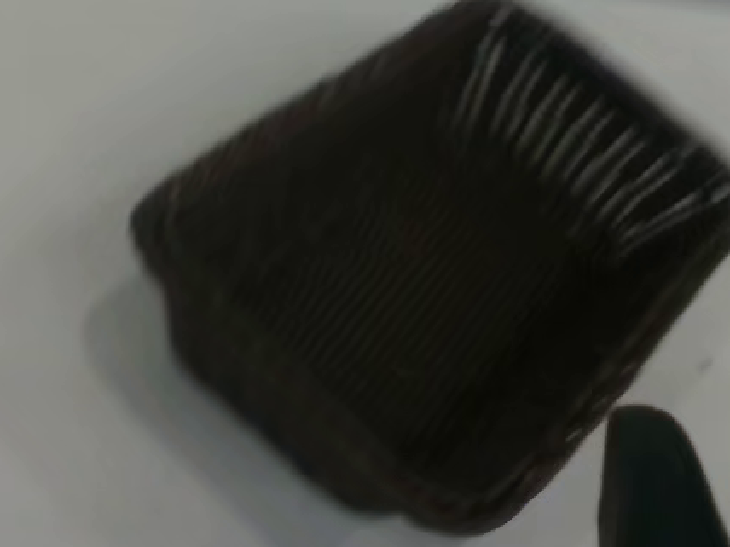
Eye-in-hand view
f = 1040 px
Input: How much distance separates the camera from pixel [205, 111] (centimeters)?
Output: I'd estimate 59.5 cm.
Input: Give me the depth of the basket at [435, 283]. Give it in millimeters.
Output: The camera is 559 mm from the basket at [435, 283].
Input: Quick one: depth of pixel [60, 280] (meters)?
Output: Approximately 0.510 m.
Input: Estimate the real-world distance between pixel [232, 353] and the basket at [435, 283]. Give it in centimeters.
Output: Roughly 17.7 cm in a straight line.
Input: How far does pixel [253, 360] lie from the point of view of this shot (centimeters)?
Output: I'd say 40.1 cm.
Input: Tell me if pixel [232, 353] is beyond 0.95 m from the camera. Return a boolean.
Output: false
